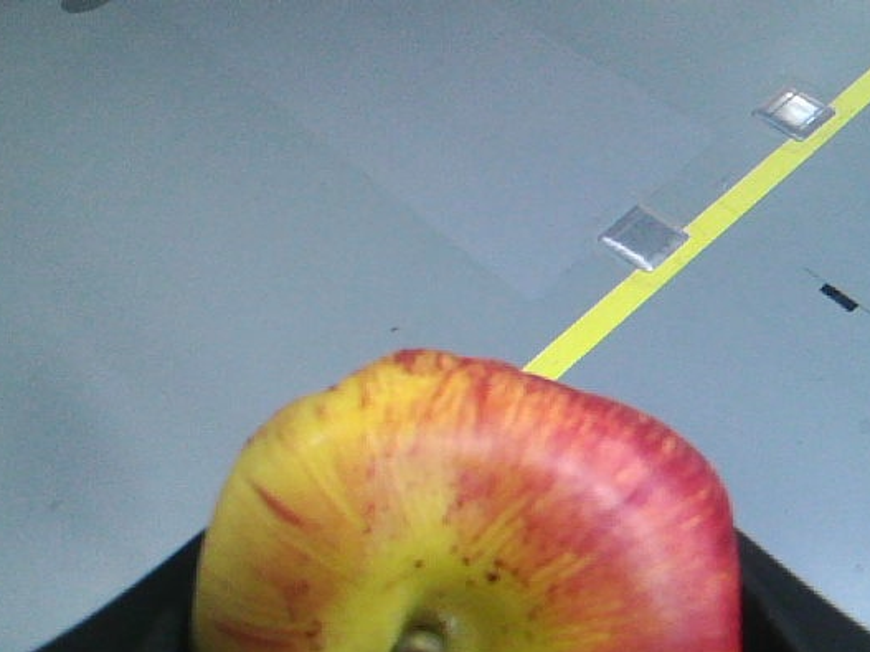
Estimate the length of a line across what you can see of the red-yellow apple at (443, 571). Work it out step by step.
Physical size ≈ 6.0 cm
Edges: (198, 571), (738, 571)
Apparent size = 738 - 198 = 540 px
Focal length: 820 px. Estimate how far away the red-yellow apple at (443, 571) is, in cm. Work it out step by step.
Distance from the camera = focal length × physical size / apparent size = 820 × 6.0 / 540 = 9.1 cm
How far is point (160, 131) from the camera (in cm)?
164.7
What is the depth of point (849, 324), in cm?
132.0
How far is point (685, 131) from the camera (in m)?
1.581
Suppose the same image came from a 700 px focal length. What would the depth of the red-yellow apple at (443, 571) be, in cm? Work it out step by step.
Distance from the camera = focal length × physical size / apparent size = 700 × 6.0 / 540 = 7.8 cm
